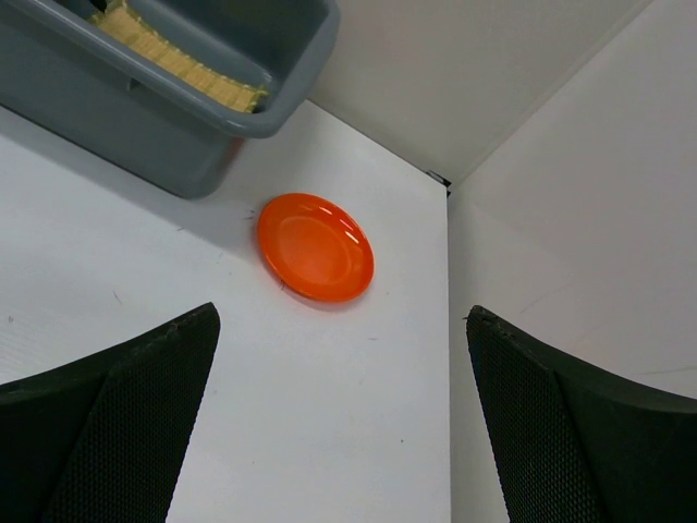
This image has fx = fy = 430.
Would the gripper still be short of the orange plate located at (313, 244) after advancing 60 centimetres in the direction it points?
No
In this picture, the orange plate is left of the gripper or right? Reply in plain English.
It's left for the orange plate.
